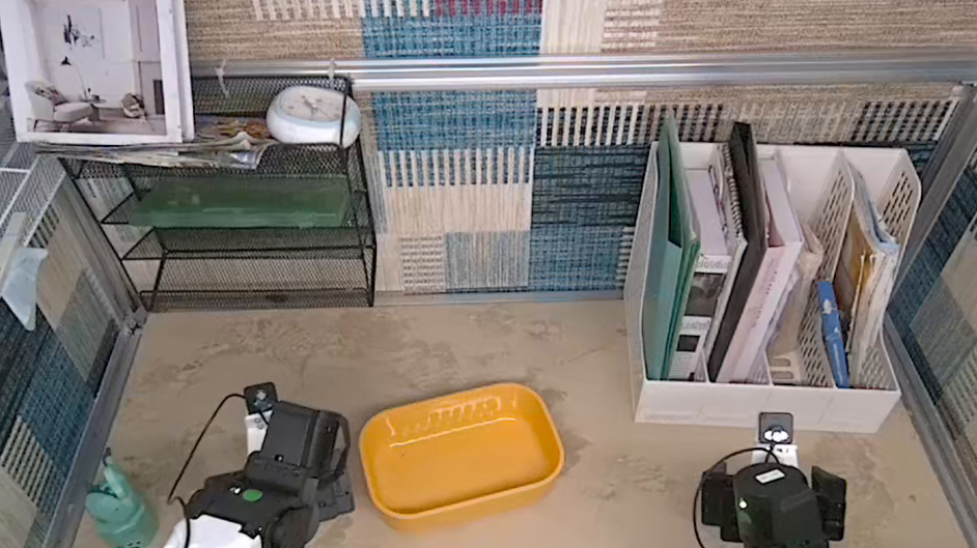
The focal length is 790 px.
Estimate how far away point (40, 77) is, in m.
0.804
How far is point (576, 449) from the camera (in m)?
1.062
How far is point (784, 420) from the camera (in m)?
0.772
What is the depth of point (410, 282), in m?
1.250
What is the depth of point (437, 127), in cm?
104.8
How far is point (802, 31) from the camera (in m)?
0.949
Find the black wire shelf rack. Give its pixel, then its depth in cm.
(184, 218), 93.9 cm
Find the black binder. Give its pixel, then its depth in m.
(741, 137), 0.970 m
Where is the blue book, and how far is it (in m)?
(833, 325), 0.968 m
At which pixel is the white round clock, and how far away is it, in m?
(296, 112), 0.913 m
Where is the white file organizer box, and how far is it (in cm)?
(762, 280), 88.1 cm
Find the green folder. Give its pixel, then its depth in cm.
(674, 255), 84.9 cm
